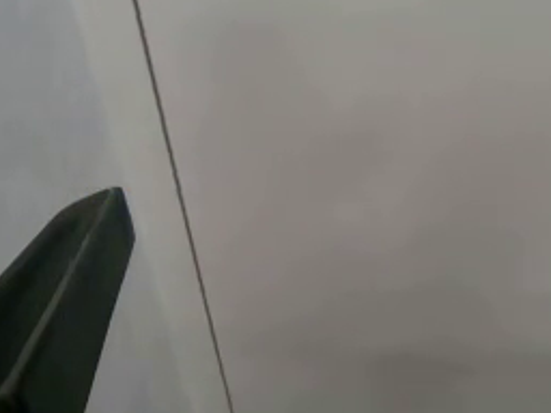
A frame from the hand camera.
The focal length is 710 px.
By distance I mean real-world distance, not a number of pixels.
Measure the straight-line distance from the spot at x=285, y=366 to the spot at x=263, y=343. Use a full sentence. From the spot at x=285, y=366 to the spot at x=263, y=343 it is 0.037 metres.
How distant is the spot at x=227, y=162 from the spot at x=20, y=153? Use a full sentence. The spot at x=20, y=153 and the spot at x=227, y=162 sit about 0.144 metres from each other.
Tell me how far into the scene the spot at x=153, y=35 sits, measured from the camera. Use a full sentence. From where the picture was taken, the spot at x=153, y=35 is about 0.379 metres away.
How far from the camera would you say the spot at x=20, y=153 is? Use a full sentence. By my estimate, the spot at x=20, y=153 is 0.319 metres from the camera.
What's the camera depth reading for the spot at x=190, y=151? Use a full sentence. The distance between the lens and the spot at x=190, y=151 is 0.431 metres.
